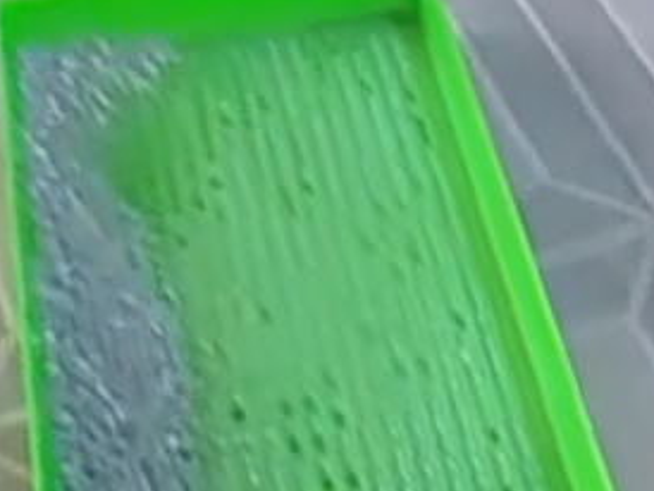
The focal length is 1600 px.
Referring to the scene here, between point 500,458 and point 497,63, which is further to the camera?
point 497,63

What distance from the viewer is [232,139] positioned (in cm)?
52.9

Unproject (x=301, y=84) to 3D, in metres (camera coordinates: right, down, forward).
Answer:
(-0.008, -0.054, 0.548)

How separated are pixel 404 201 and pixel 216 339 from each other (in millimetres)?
82

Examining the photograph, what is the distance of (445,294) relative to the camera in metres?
0.489

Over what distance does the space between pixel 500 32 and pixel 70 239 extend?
18.2 centimetres

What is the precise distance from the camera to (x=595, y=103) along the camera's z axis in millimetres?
560

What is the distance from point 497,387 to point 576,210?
0.081 m

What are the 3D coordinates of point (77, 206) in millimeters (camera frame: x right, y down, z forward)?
(-79, -12, 514)

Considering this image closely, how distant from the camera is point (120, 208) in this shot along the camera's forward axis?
0.513 metres

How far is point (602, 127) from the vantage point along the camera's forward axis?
55.3 centimetres

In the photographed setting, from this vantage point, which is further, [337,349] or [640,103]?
[640,103]

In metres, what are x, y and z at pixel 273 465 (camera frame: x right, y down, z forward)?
(-0.015, 0.062, 0.451)

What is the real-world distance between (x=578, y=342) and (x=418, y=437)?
0.072m

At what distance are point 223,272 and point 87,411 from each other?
0.064 meters

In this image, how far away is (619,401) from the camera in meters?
0.484

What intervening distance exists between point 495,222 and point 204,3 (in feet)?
0.428

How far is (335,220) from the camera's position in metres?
0.504

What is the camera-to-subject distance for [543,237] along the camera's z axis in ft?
1.694

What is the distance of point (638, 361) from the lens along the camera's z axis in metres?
0.488

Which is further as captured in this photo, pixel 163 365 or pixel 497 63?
pixel 497 63
